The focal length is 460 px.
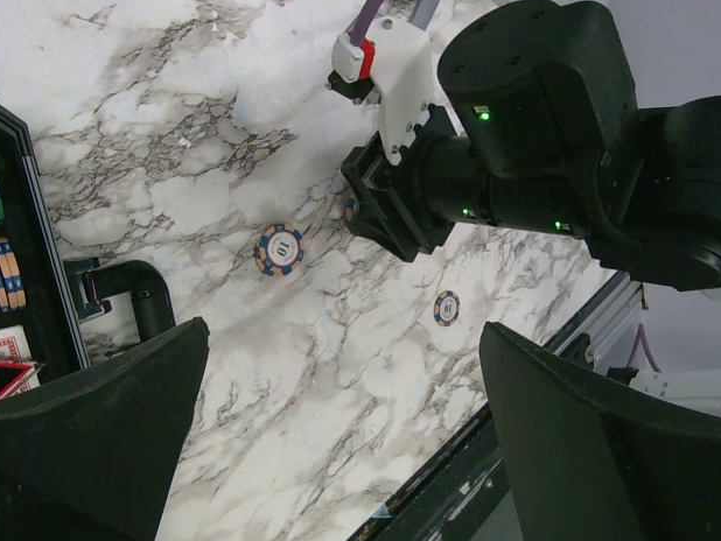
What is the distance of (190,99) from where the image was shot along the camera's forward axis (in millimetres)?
323

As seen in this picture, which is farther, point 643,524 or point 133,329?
point 133,329

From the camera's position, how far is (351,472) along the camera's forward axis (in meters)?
0.447

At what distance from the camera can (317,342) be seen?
40.8 centimetres

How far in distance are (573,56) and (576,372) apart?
0.133 metres

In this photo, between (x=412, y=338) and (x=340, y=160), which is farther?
(x=412, y=338)

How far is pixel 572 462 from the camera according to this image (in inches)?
3.36

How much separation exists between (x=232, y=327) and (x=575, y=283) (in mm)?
534

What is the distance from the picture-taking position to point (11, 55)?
0.858 ft

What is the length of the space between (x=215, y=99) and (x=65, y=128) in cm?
10.0

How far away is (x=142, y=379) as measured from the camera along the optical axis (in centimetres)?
10.7

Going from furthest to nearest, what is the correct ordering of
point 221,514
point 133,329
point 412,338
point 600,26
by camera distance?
point 412,338 > point 221,514 > point 133,329 > point 600,26

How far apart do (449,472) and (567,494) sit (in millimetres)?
499

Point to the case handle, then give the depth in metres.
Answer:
[138, 296], 0.294 metres

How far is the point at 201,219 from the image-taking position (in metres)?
0.336

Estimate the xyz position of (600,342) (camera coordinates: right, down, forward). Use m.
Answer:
(0.398, 0.119, 0.750)

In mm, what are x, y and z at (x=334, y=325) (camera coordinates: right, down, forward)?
(-24, 51, 418)

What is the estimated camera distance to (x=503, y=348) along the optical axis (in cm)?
12.7
